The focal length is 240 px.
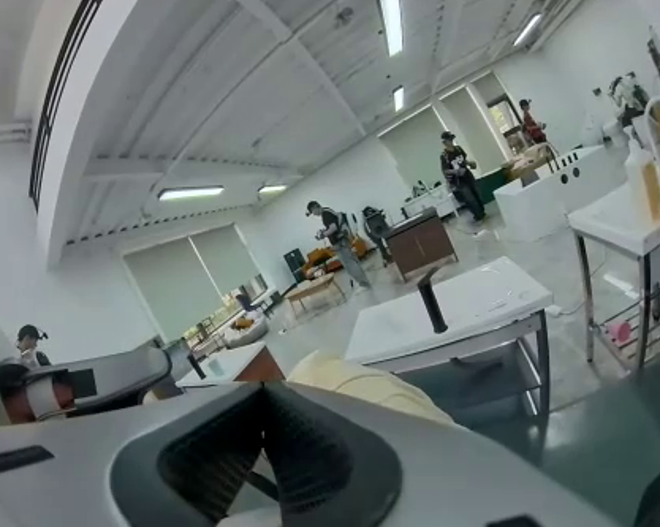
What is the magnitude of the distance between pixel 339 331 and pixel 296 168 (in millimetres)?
3613

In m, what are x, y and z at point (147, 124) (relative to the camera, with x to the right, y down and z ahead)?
(-1.574, -1.303, 1.568)

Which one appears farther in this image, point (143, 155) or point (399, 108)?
point (399, 108)

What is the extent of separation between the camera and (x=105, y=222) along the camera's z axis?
246.6 cm

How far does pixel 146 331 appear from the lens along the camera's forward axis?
3008 millimetres

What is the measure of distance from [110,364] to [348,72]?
3.767 meters

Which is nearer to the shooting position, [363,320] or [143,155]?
[363,320]

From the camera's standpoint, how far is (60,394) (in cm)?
8.4

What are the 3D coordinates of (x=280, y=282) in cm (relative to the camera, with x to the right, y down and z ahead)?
(-105.1, 41.8, 512.5)

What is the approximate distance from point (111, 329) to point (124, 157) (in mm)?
2540

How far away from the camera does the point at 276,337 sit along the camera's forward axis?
3.518 metres

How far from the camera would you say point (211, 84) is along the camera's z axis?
1692 millimetres

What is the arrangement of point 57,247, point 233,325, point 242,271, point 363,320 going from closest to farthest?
1. point 363,320
2. point 57,247
3. point 233,325
4. point 242,271

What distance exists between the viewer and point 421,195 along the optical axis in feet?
16.367

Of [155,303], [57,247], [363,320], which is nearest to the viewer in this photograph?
[363,320]

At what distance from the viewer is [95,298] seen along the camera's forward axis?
7.885ft

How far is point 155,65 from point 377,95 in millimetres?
3749

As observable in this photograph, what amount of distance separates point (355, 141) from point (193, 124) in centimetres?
359.9

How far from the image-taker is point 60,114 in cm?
86.1

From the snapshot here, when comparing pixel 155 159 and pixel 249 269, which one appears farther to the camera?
pixel 249 269

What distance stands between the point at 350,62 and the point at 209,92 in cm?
186.4

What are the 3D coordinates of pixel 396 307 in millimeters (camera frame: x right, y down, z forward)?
(295, 192, 1071)

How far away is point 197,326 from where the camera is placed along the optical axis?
396.6 cm
